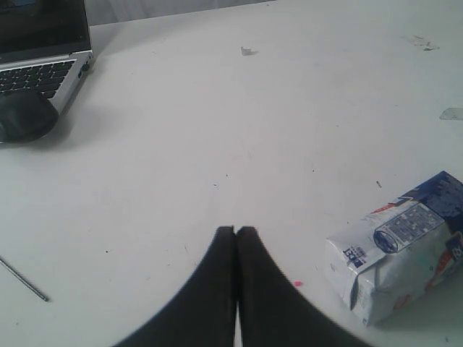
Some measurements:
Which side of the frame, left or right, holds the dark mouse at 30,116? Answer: Left
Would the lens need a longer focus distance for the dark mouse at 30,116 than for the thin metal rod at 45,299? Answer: Yes
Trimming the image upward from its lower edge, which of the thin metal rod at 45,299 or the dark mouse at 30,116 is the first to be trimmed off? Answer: The thin metal rod
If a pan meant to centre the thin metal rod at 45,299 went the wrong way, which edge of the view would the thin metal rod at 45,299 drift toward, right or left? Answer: Left
